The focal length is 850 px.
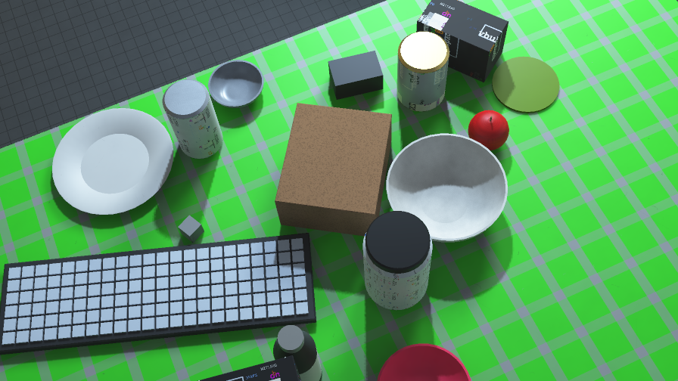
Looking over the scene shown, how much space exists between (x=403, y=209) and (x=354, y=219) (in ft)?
0.27

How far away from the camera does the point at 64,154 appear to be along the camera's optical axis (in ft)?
4.20

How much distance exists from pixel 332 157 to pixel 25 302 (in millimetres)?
468

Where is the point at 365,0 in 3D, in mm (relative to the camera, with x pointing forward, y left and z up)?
(2332, -74, 524)

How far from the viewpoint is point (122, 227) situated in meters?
1.23

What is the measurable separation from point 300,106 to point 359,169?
134 millimetres

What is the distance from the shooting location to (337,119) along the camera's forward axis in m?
1.21

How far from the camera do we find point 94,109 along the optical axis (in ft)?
7.25

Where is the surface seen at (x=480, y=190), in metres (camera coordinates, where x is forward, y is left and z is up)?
(1.220, -0.203, -0.001)

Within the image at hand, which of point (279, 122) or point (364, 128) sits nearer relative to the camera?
point (364, 128)

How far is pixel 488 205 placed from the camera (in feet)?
3.94

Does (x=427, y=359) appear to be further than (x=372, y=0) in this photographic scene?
No

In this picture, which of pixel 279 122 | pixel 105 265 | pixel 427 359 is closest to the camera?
pixel 427 359

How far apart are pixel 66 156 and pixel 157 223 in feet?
0.60

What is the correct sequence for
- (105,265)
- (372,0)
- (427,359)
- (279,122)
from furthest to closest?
(372,0)
(279,122)
(105,265)
(427,359)

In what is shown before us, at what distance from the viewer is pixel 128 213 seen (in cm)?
124.3

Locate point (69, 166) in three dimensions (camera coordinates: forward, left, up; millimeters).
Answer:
(1272, 405, 36)

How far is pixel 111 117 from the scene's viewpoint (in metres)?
1.31

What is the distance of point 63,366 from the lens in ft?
3.75

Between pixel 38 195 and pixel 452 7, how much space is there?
68.3cm

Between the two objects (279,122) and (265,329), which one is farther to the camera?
(279,122)

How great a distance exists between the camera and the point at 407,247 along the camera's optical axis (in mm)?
1040

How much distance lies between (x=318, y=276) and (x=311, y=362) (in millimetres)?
193
